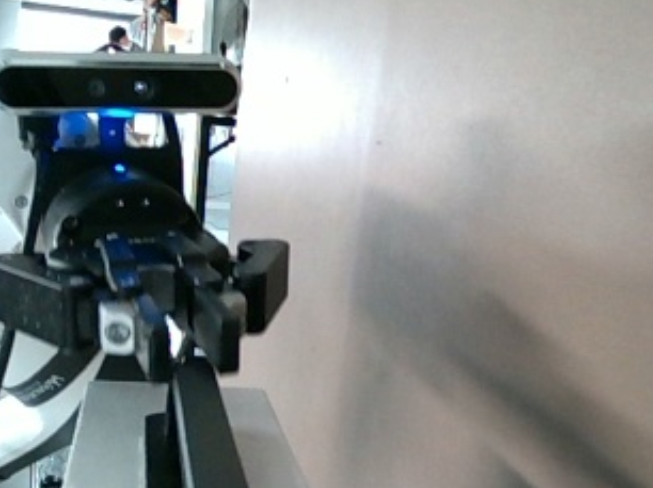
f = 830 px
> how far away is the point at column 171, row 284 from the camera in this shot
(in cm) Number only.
26
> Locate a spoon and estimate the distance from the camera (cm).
not in view
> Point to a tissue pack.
tissue pack not visible
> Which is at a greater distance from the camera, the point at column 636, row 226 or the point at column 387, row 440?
point at column 387, row 440
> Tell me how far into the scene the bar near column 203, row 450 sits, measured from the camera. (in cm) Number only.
19
